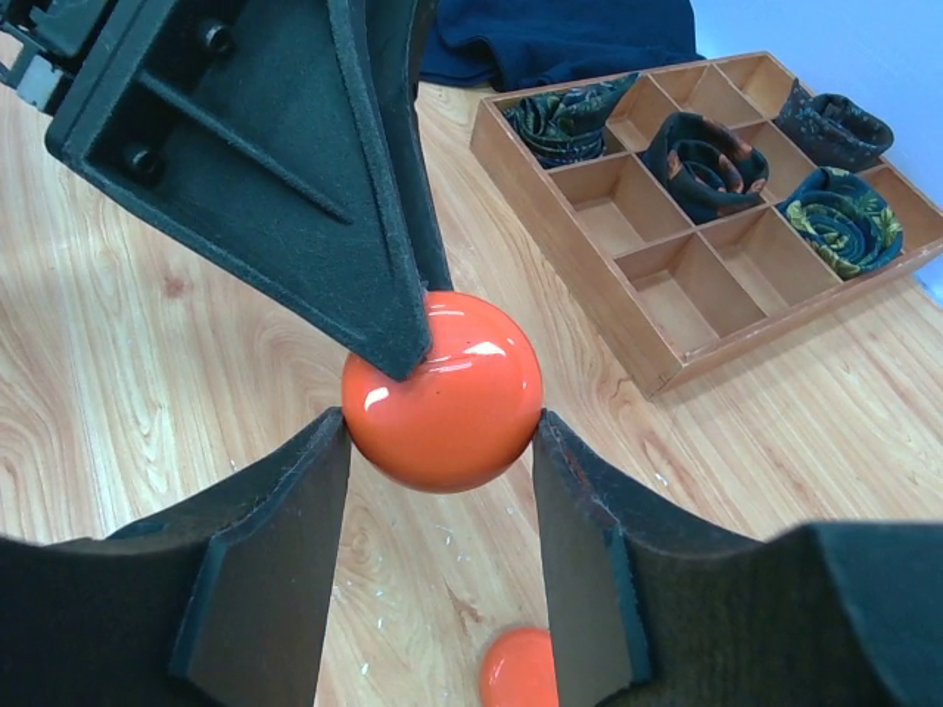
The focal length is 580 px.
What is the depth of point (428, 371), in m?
0.13
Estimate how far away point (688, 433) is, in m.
0.38
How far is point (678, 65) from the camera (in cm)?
53.4
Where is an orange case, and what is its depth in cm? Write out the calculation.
Location: (442, 386)
Opposite edges: (367, 458), (525, 337)
Apparent size = √((525 - 367)² + (458 - 337)²) = 199 px
Actual size ≈ 4.7 cm
Distance from the camera = focal length × actual size / apparent size = 580 × 4.7 / 199 = 13.7 cm
